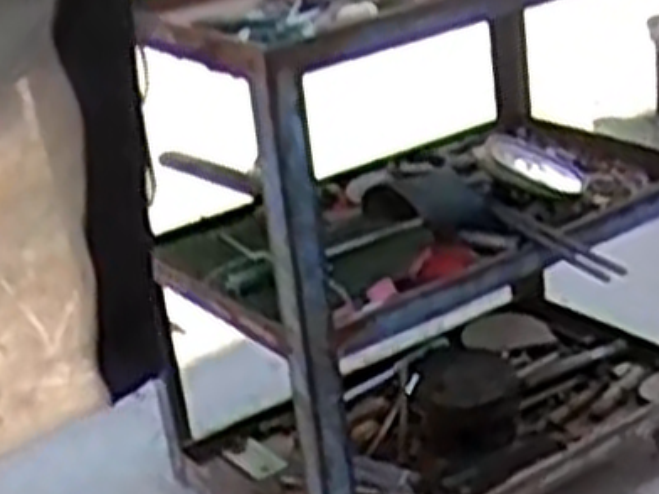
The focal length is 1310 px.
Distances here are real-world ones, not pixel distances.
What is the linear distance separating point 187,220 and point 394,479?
1.470 ft

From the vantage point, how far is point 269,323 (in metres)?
1.404

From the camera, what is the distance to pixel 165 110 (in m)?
1.716

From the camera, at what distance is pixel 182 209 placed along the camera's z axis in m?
1.758

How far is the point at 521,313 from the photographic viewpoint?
1.880 metres

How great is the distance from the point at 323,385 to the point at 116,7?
1.106 m

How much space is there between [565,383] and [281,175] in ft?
2.170

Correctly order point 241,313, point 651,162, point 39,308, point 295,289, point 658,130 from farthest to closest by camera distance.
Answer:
point 658,130
point 651,162
point 241,313
point 295,289
point 39,308

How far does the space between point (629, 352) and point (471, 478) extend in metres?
0.321

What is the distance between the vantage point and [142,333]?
308 mm

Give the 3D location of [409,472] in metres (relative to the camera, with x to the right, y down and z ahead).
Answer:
(0.098, 0.277, 1.605)

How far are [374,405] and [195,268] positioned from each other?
0.389 metres

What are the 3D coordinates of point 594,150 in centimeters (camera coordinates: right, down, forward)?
(35.1, -12.8, 172.2)

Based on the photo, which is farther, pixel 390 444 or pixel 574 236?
pixel 390 444

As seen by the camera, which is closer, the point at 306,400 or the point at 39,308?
the point at 39,308

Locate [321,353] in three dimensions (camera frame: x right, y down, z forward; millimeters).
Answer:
(-8, 109, 1341)

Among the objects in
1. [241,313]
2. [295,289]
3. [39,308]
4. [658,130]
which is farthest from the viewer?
[658,130]

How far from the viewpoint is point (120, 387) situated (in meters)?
0.313

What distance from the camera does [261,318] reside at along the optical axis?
1433 millimetres

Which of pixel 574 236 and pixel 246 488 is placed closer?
pixel 574 236

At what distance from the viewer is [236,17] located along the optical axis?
1.421 metres

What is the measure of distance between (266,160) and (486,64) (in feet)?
2.136

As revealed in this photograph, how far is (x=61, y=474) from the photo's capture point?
1.832 meters
